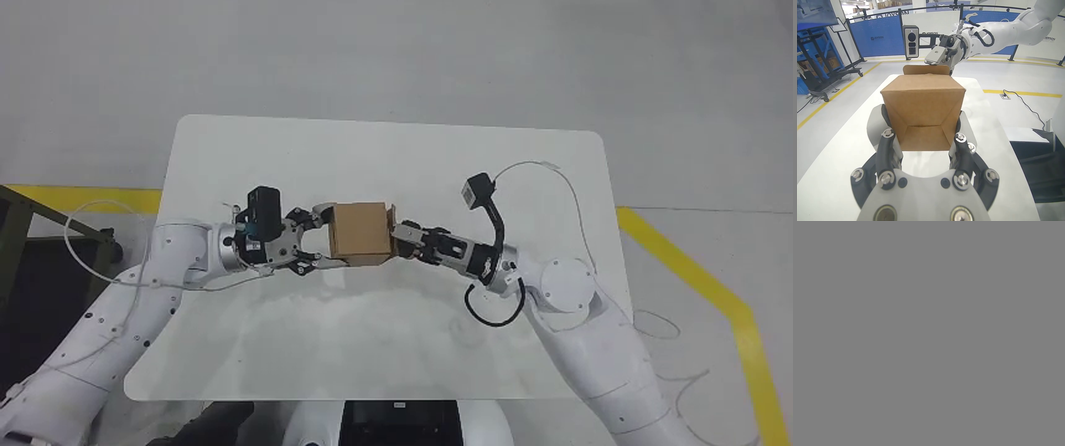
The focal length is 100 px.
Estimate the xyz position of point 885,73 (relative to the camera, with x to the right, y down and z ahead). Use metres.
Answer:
(-0.911, -0.892, 2.304)

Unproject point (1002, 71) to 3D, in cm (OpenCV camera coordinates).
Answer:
(169.3, -88.9, 209.1)

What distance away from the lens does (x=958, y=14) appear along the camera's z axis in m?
2.122

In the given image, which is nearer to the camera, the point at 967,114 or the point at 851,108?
the point at 967,114

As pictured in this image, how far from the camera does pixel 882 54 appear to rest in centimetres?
304.6

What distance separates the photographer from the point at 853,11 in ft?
9.249

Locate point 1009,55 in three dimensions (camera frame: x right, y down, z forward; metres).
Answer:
(2.285, -1.533, 2.550)

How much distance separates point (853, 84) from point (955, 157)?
8.351 ft

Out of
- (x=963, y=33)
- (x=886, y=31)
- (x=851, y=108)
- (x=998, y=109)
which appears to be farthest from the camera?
(x=886, y=31)

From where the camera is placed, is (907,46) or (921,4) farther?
(921,4)

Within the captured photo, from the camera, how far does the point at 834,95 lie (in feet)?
5.746

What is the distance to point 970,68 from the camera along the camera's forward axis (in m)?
2.301

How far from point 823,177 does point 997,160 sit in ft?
1.557

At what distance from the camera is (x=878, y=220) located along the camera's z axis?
43 millimetres

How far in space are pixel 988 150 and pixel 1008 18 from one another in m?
3.312

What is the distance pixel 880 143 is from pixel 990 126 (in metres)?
0.392

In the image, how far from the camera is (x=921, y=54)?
2909 millimetres

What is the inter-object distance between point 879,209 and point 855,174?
0.114ft

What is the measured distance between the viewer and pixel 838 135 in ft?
1.123

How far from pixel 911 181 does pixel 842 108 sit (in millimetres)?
1864

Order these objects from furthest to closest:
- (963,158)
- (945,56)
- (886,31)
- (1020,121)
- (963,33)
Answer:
(886,31) → (1020,121) → (963,33) → (945,56) → (963,158)

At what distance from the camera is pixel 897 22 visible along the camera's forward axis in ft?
7.911

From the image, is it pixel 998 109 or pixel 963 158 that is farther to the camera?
pixel 998 109
